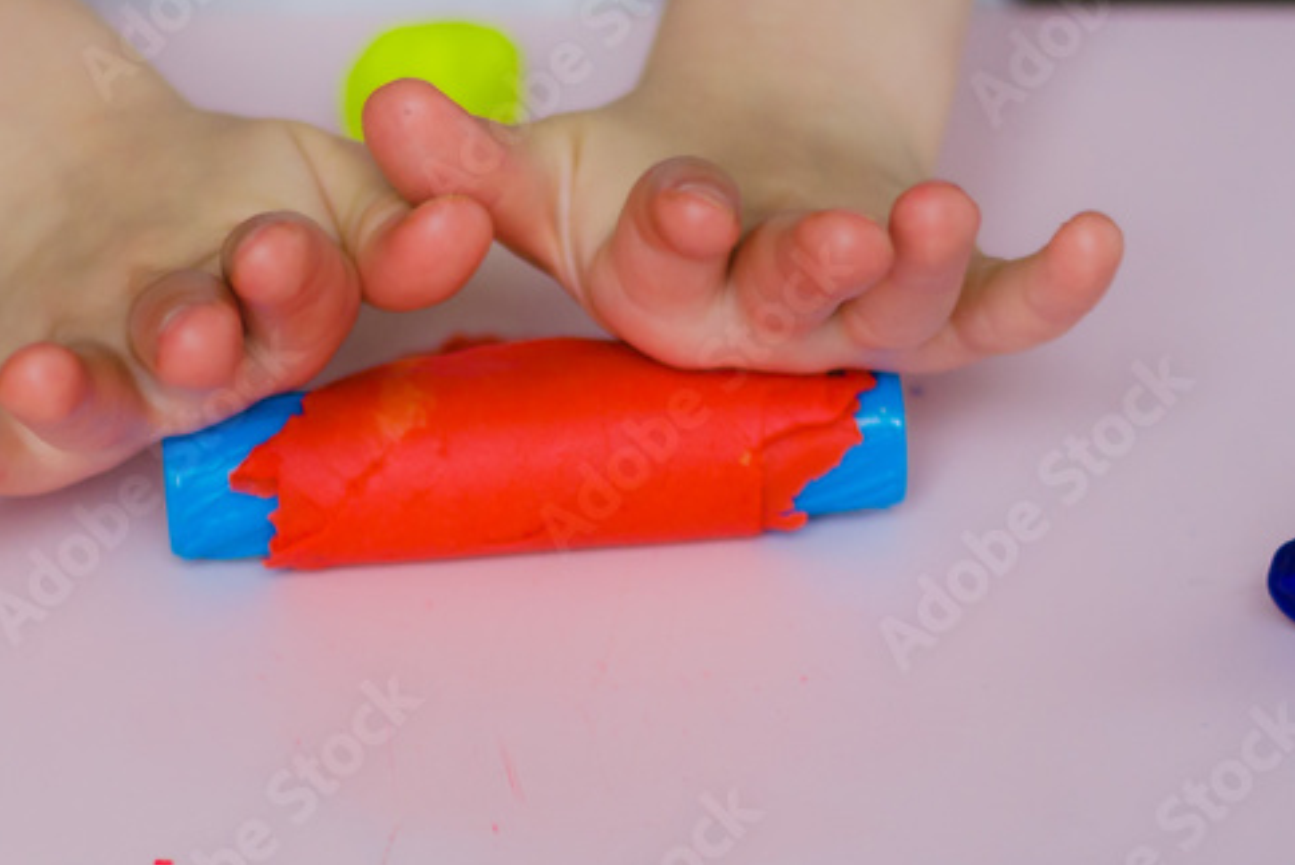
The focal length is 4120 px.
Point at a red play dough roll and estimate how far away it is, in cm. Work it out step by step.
Position in the image: (544, 456)
Edge pixels: (234, 478), (854, 429)
Size in pixels = √((854 - 234)² + (478 - 429)²) = 622 px
True size ≈ 9.8 cm
Distance = focal length × true size / size in pixels = 4120 × 9.8 / 622 = 64.9 cm
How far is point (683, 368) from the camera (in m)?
0.66
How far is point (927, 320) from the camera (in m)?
0.64
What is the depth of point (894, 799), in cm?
59.7
